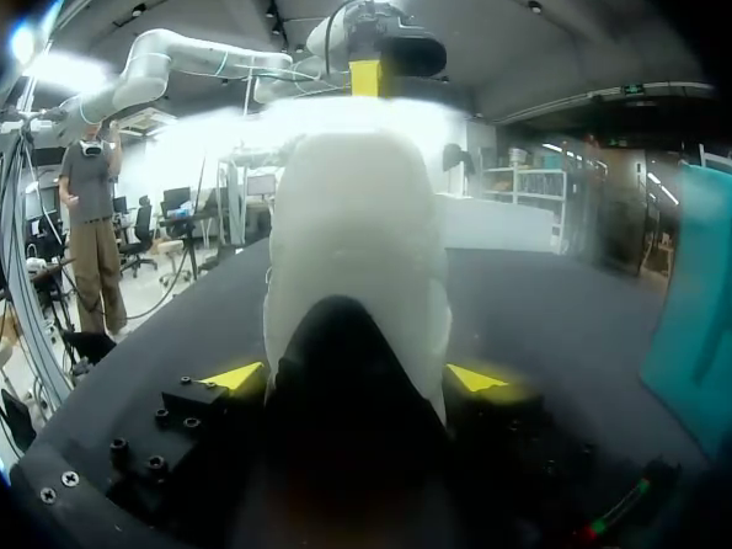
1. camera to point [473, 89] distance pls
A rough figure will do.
383 cm
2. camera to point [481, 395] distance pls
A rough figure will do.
7 cm
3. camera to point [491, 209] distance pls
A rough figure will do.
47 cm
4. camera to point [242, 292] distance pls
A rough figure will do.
26 cm
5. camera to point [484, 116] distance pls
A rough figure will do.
409 cm
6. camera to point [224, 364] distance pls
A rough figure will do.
14 cm
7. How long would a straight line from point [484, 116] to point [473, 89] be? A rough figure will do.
60 cm
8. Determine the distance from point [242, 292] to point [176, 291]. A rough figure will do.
261 cm
